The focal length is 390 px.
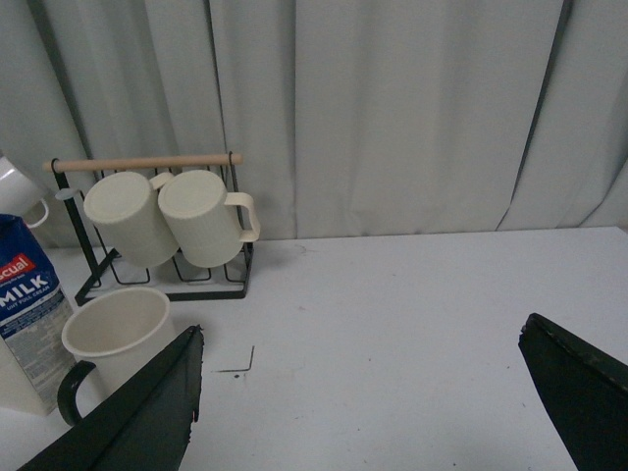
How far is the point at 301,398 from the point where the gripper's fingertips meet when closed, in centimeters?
31.7

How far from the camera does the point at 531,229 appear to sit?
2.157 ft

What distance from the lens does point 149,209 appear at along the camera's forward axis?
0.426 meters

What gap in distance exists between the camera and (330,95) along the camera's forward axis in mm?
498

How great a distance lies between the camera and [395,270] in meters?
0.570

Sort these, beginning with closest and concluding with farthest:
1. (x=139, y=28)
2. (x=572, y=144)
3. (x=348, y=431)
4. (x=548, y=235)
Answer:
1. (x=348, y=431)
2. (x=139, y=28)
3. (x=572, y=144)
4. (x=548, y=235)

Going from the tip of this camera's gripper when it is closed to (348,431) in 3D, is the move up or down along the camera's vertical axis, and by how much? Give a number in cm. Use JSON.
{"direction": "down", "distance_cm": 15.2}

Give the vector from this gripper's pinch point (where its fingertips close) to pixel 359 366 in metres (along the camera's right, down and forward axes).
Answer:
(0.041, 0.113, 0.319)

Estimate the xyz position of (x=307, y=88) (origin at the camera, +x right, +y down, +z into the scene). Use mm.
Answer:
(-9, -191, 492)

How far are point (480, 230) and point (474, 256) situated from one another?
77 millimetres

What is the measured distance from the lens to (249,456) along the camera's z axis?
338 mm

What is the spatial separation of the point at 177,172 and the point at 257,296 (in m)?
0.193

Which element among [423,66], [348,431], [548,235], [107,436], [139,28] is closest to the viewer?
[107,436]

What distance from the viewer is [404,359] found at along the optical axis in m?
0.426

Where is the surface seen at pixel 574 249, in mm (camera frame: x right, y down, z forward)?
(406, 15, 605)

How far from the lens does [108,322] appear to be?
394mm

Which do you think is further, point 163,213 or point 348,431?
point 163,213

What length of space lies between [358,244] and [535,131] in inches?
11.86

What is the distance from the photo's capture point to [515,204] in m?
0.620

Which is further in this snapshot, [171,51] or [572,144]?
[572,144]

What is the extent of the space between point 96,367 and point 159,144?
0.312m

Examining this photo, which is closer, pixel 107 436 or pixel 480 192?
pixel 107 436

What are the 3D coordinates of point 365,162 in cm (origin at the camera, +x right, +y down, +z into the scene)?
(7.3, -11.2, 56.3)

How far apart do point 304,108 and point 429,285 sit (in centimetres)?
29.1

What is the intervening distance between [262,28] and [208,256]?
0.274 meters

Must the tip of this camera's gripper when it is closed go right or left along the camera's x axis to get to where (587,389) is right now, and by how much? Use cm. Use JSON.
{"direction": "right", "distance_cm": 4.7}

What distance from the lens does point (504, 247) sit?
2.018 ft
